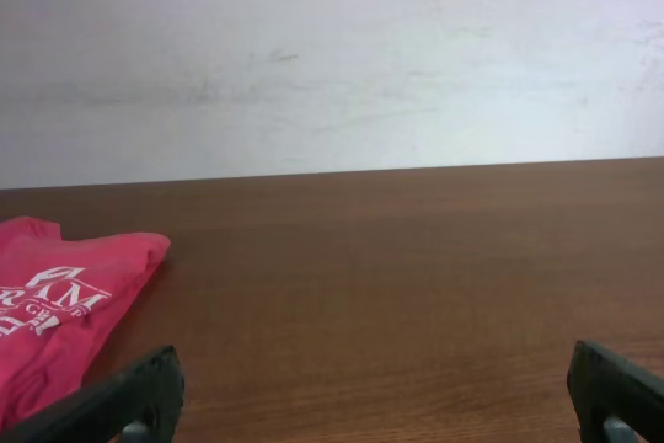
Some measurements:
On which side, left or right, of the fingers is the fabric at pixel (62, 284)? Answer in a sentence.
The side of the gripper that the fabric at pixel (62, 284) is on is the left.

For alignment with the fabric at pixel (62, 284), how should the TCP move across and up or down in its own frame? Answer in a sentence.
To line the gripper up with the fabric at pixel (62, 284) in its own frame, it should move 10.1 in left and 4.5 in down.

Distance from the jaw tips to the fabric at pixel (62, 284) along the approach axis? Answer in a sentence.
Moving straight along its axis, the tool tip reaches the level of the fabric at pixel (62, 284) after 7.6 in.

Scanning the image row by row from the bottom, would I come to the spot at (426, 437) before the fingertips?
Yes.

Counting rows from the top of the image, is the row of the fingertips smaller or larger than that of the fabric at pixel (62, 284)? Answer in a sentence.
The row number is larger for the fingertips.

